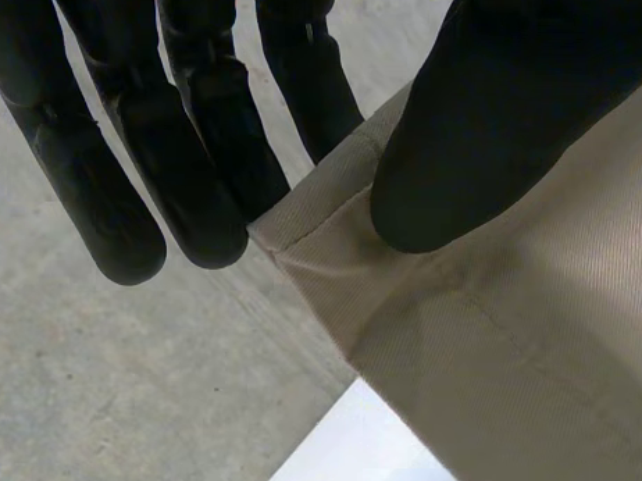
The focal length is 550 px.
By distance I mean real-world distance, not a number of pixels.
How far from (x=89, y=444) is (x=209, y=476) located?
10.2cm

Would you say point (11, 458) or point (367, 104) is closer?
point (11, 458)

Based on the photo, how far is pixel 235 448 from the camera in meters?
0.454

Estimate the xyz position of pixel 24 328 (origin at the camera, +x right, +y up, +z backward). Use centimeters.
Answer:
(-23.9, -7.1, -41.7)

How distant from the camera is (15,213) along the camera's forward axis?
43.3 centimetres

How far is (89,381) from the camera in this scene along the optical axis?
1.396 feet

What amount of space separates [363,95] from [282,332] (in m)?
0.260

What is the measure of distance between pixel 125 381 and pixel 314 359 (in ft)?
0.550

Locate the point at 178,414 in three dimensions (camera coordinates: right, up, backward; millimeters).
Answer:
(-120, -147, -444)

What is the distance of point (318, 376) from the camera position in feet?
1.621

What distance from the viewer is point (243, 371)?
0.471 m

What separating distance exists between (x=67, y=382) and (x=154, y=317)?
0.087 m

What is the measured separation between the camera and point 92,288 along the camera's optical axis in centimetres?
44.2

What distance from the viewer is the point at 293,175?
532 millimetres

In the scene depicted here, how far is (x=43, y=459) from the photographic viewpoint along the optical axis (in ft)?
1.316

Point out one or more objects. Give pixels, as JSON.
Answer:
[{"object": "shorts", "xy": [552, 395]}]
